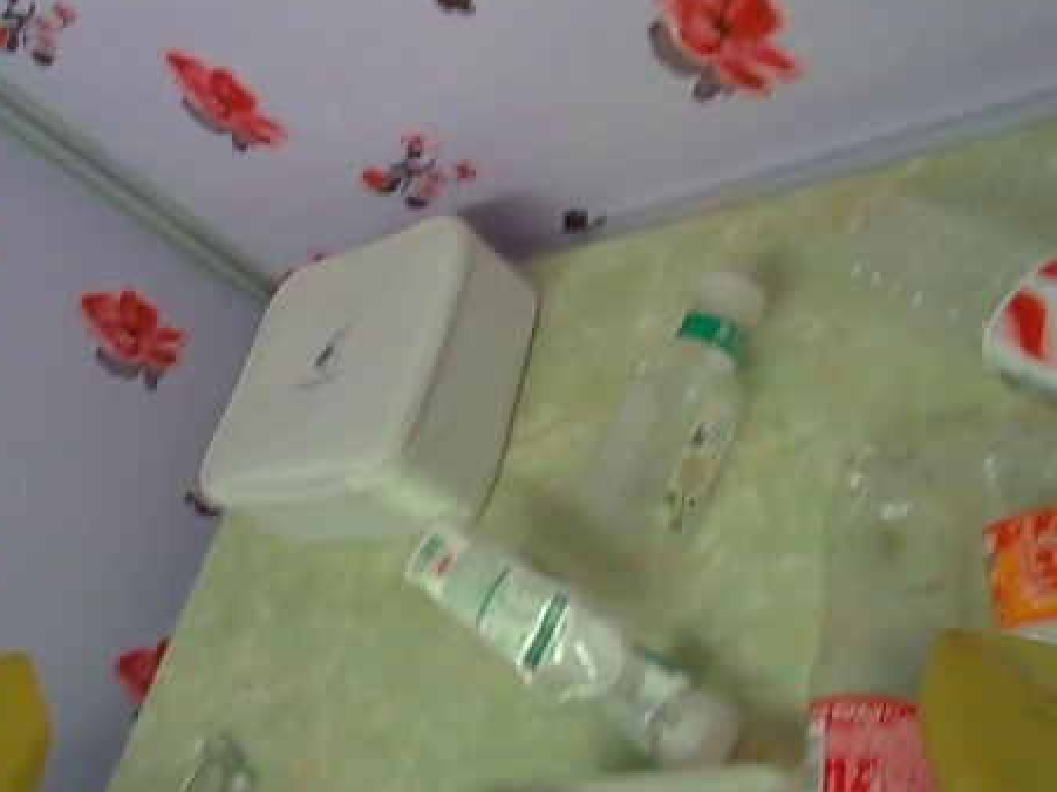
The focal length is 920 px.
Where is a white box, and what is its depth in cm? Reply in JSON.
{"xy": [371, 408], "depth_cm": 63.1}
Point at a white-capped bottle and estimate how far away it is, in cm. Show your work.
Pixel: (547, 633)
Edges: (419, 546), (724, 761)
Span in pixels = √((724 − 419)² + (761 − 546)²) = 373 px
True span ≈ 19.5 cm
Depth = focal length × true span / span in pixels = 920 × 19.5 / 373 = 48.1 cm
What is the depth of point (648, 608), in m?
0.505
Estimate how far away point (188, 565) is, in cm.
92.4
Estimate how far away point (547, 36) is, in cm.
60.9
